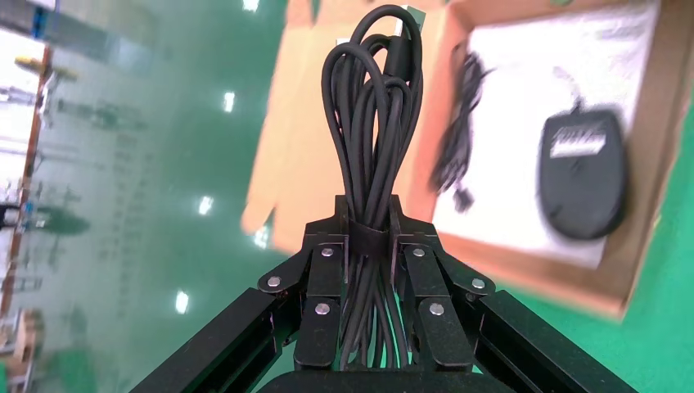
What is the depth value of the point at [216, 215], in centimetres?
60.5 centimetres
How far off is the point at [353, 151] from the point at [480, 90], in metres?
0.229 metres
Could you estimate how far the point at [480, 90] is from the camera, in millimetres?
323 millimetres
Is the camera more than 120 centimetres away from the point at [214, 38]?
nope
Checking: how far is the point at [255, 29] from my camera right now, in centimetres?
56.1 centimetres
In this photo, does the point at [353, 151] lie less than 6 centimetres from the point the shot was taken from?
nope
